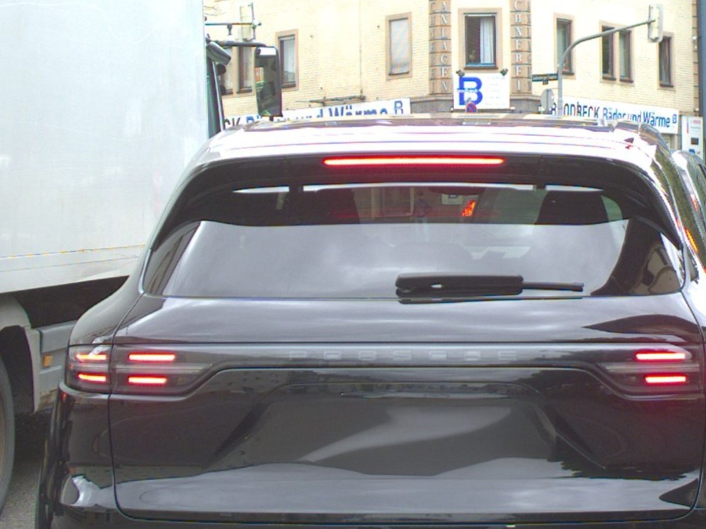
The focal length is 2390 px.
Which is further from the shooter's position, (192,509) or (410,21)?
(410,21)

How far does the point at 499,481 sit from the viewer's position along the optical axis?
5.52 m

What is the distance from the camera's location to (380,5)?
71.9 metres

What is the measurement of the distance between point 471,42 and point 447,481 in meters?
63.6

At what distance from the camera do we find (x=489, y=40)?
243 ft

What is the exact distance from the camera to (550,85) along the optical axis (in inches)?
2713

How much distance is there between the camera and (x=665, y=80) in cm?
7483

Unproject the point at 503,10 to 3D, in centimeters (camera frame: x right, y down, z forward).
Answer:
(435, -727, 6876)

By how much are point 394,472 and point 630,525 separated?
572mm

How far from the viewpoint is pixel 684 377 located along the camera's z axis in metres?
5.60

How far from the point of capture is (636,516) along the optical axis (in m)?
5.64

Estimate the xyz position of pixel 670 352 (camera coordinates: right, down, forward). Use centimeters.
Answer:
(75, 21, 567)

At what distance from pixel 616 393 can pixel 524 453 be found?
0.26m

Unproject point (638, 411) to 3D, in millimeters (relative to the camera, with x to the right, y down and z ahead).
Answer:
(664, 340, 5547)

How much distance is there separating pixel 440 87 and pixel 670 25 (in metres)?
7.73

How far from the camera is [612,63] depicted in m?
72.0

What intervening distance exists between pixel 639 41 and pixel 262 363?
2716 inches

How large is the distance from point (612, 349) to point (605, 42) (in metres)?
66.8

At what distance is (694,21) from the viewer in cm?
7662

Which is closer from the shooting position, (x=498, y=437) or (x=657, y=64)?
(x=498, y=437)
